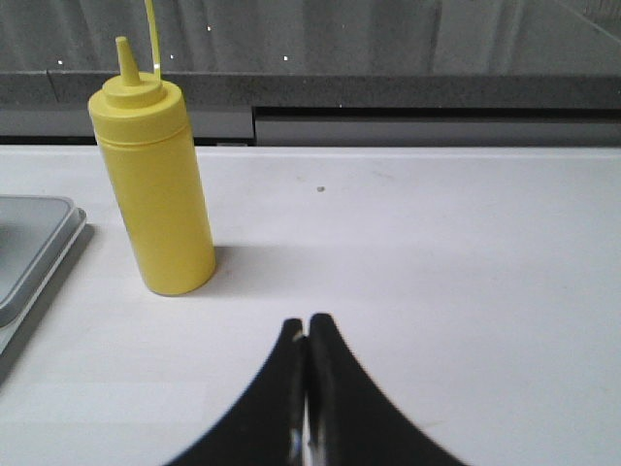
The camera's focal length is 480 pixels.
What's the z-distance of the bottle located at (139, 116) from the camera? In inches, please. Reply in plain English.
Relative to the camera, the bottle located at (139, 116) sits at a depth of 11.6 in.

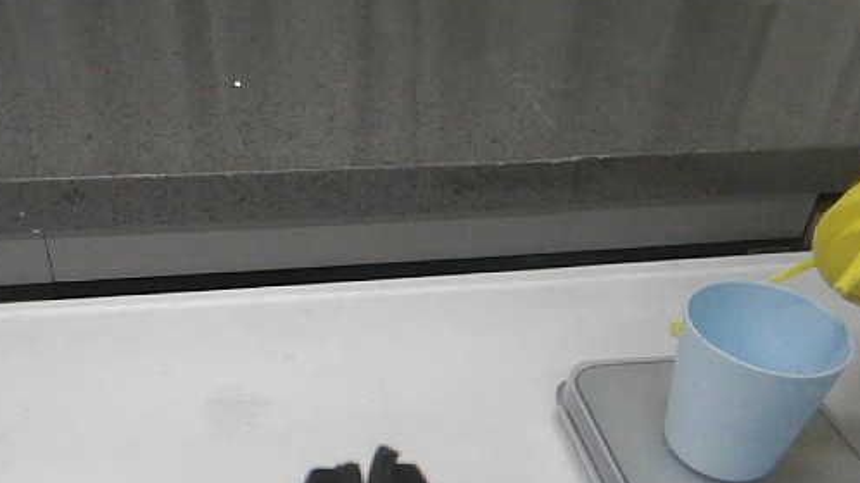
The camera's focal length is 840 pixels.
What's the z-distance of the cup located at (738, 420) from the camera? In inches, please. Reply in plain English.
Relative to the camera, the cup located at (738, 420) sits at a depth of 15.9 in.

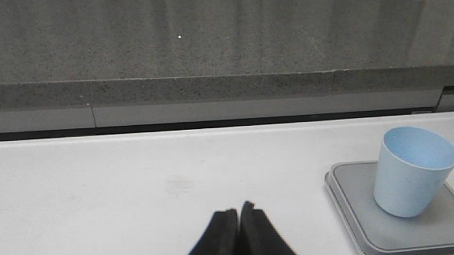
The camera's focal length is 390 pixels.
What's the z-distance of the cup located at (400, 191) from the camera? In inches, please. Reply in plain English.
Relative to the camera, the cup located at (400, 191) sits at a depth of 16.2 in.

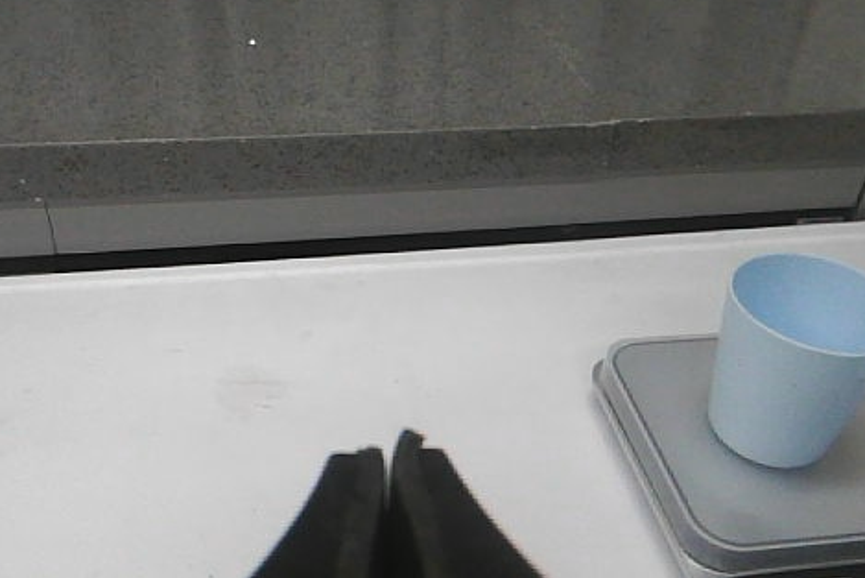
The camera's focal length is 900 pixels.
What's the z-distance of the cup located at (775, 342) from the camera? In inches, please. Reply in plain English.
Relative to the camera, the cup located at (775, 342) sits at a depth of 15.3 in.

